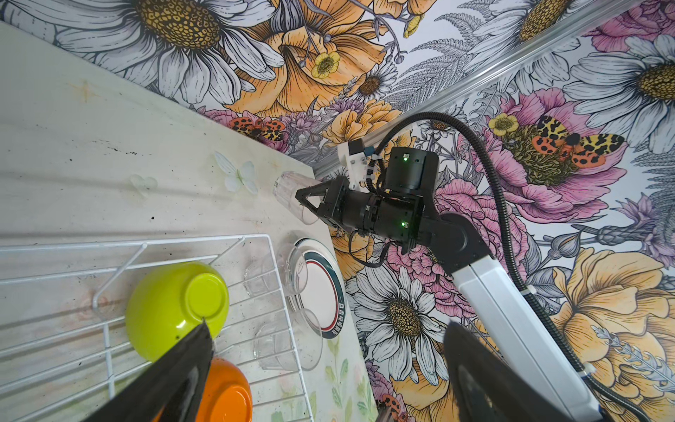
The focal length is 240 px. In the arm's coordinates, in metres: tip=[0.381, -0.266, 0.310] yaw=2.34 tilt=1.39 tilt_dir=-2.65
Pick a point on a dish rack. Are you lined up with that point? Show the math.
Dish rack: at (69, 358)
Where the gripper would land if lowered vertically: (58, 407)
Error right in the image ≈ -0.012 m (as if seen from straight overhead; perspective puts the point's pixel right of the landing spot)
Error up in the image ≈ 0.034 m
Image right, in the arm's axes = (cos(yaw), sin(yaw)) = (cos(2.34), sin(2.34)) = (-0.696, 0.718)
Image up, in the arm's axes = (-sin(yaw), cos(yaw)) = (-0.718, -0.696)
Move = error right × image right + error up × image up = -0.012 × (-0.696, 0.718) + 0.034 × (-0.718, -0.696) = (-0.016, -0.032) m
Target = tip + move = (0.381, -0.266) + (-0.016, -0.032) = (0.365, -0.298) m
Length of the move = √((-0.016)² + (-0.032)²) = 0.036 m
Lined up (within 0.02 m)? 0.036 ≥ 0.02, so no
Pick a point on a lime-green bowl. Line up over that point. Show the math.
Lime-green bowl: at (181, 295)
Where the gripper would land if lowered vertically: (58, 407)
Error right in the image ≈ 0.029 m
Error up in the image ≈ 0.086 m
Image right, in the arm's axes = (cos(yaw), sin(yaw)) = (cos(2.34), sin(2.34)) = (-0.696, 0.718)
Image up, in the arm's axes = (-sin(yaw), cos(yaw)) = (-0.718, -0.696)
Move = error right × image right + error up × image up = 0.029 × (-0.696, 0.718) + 0.086 × (-0.718, -0.696) = (-0.082, -0.039) m
Target = tip + move = (0.381, -0.266) + (-0.082, -0.039) = (0.299, -0.305) m
Length of the move = √((-0.082)² + (-0.039)²) = 0.091 m
Already lined up (within 0.02 m)? 0.091 ≥ 0.02, so no
